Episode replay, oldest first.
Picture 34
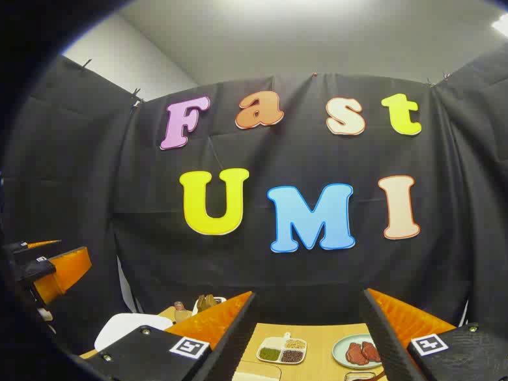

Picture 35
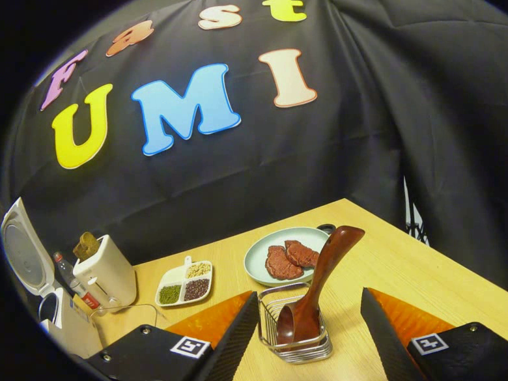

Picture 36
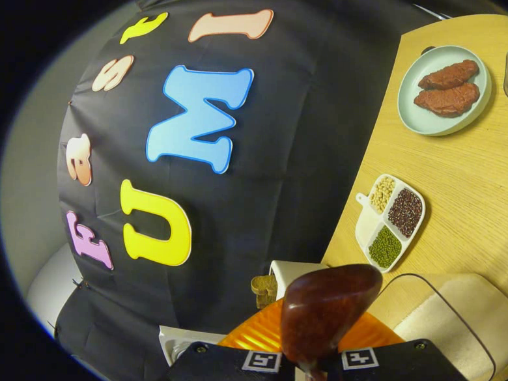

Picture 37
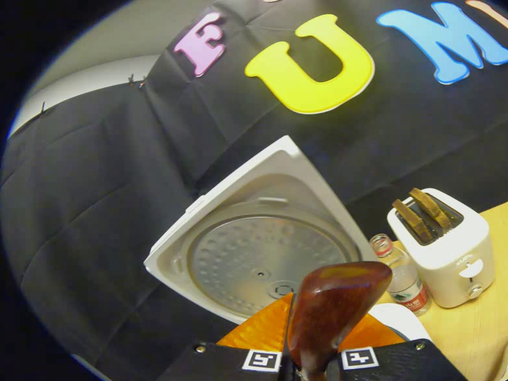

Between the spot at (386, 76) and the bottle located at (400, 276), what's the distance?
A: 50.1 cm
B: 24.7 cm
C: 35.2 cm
A
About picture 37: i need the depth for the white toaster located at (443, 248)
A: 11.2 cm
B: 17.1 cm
B
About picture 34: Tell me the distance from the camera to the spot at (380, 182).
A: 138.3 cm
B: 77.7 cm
B
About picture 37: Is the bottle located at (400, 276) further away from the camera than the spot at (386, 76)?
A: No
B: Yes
A
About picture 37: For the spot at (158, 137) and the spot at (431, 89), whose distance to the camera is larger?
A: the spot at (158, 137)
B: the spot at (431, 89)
A
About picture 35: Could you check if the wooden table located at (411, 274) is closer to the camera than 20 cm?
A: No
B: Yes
A
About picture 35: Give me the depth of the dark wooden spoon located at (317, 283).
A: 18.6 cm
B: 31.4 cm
A
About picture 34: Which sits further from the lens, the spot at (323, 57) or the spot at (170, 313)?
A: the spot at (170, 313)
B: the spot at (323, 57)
B
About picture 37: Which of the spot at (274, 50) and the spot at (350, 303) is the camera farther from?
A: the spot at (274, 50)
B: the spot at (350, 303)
A
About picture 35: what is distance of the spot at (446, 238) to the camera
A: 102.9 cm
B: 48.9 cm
B
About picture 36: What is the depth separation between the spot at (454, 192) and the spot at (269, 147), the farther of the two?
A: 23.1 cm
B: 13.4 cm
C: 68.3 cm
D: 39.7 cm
D
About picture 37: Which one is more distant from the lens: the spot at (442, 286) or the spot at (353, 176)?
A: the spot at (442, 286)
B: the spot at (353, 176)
B
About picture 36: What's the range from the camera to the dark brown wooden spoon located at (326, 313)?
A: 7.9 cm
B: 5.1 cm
B
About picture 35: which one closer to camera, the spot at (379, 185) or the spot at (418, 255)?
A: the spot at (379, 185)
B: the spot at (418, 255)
B
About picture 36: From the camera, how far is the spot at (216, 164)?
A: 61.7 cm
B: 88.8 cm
A
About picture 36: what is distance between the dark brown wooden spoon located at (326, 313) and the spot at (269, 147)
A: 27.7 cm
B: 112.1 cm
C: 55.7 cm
C
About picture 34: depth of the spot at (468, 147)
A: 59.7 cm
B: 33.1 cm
A
